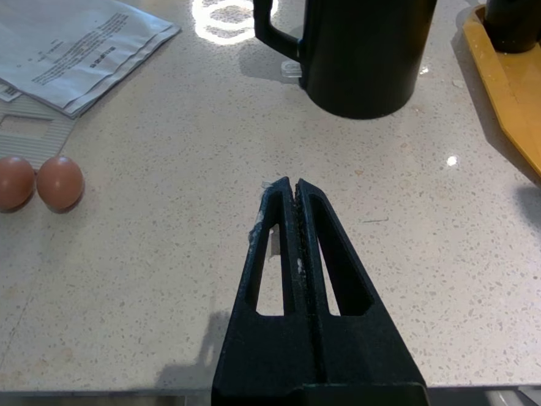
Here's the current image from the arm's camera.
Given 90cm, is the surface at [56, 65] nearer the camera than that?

yes

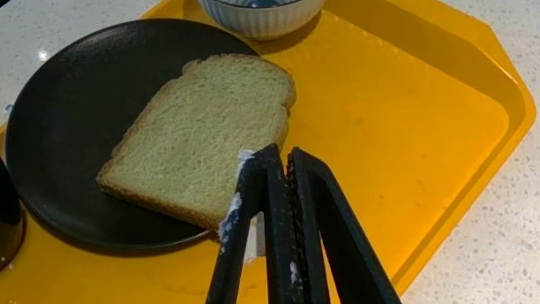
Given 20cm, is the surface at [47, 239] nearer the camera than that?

no

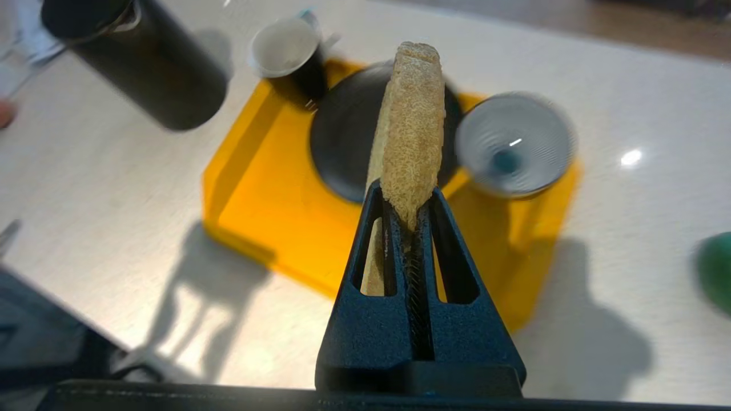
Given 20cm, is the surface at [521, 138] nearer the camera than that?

no

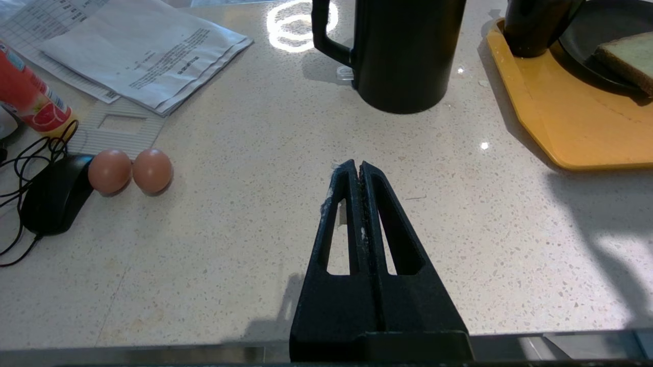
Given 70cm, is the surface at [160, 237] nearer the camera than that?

yes

